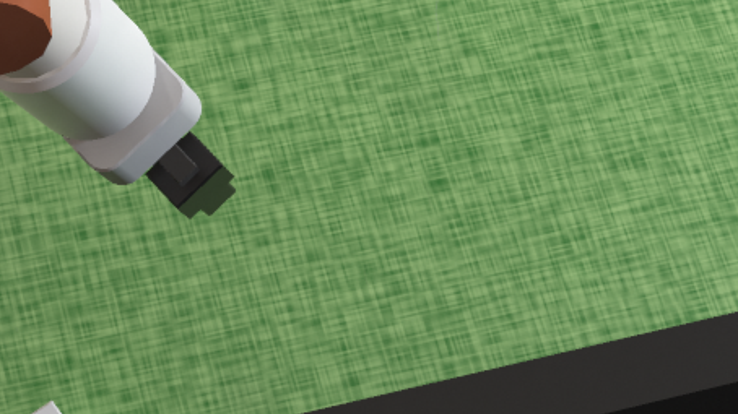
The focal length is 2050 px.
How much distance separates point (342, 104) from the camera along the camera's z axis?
40.98 inches

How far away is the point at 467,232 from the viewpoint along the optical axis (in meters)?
1.024

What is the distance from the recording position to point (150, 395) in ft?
3.167

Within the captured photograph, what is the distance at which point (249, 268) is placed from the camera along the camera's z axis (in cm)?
99.8

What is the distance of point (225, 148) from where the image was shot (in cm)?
102.1

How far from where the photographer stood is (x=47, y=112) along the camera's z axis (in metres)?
0.737

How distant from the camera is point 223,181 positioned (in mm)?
820

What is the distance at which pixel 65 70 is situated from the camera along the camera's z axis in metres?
0.706

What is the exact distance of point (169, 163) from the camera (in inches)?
31.62
